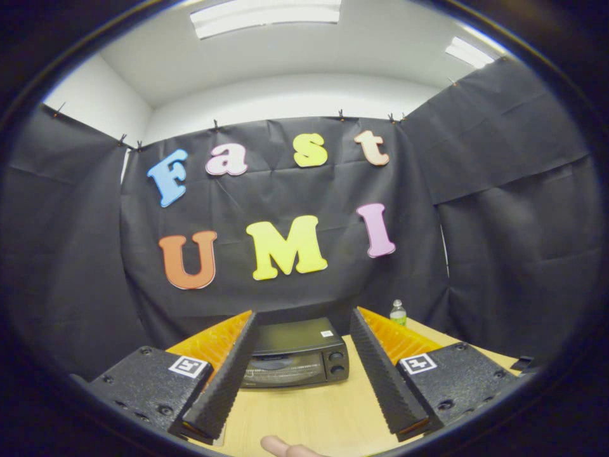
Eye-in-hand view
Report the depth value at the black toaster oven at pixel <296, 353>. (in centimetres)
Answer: About 40.8 centimetres.
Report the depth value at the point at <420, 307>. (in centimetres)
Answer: About 91.6 centimetres.
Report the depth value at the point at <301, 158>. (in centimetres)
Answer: About 116.1 centimetres.
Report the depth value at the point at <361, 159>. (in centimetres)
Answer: About 119.1 centimetres.
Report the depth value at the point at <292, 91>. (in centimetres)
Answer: About 139.5 centimetres.
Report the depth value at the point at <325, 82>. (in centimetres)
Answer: About 146.0 centimetres.
